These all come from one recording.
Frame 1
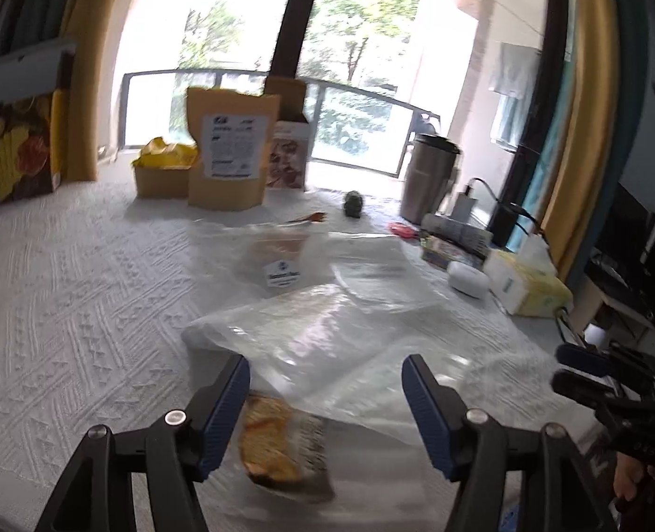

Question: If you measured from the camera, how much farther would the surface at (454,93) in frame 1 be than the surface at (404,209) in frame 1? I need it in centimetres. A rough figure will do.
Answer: 130

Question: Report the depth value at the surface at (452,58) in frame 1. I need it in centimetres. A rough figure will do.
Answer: 175

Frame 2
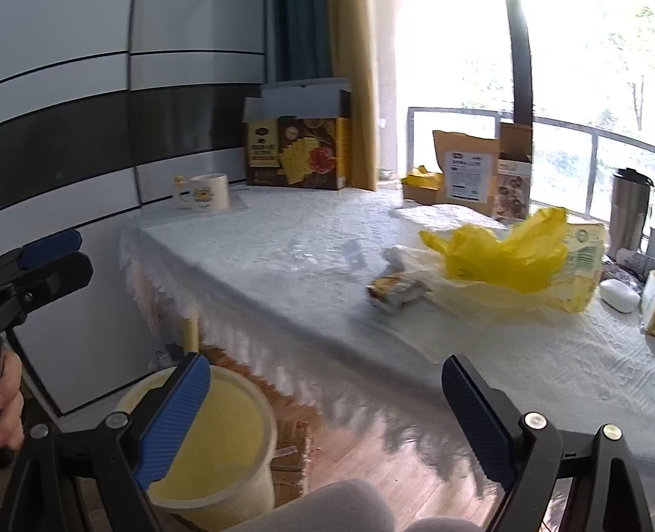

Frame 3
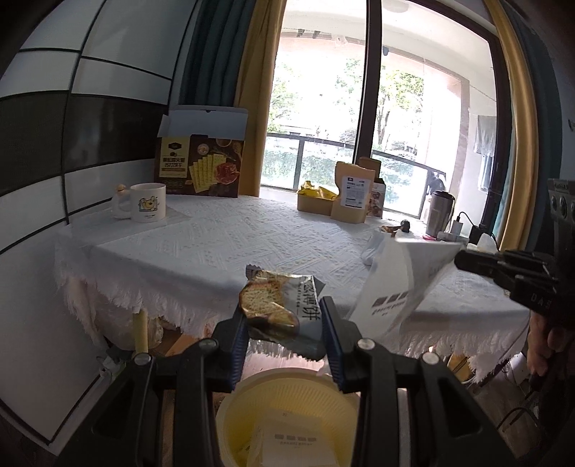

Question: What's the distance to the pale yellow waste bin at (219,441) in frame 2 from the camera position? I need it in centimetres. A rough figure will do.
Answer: 36

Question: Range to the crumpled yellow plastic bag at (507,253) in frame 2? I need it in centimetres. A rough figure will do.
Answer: 25

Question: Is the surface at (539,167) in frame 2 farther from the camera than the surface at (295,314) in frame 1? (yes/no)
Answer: yes

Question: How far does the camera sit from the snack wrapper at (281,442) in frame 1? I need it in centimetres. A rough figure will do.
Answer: 12

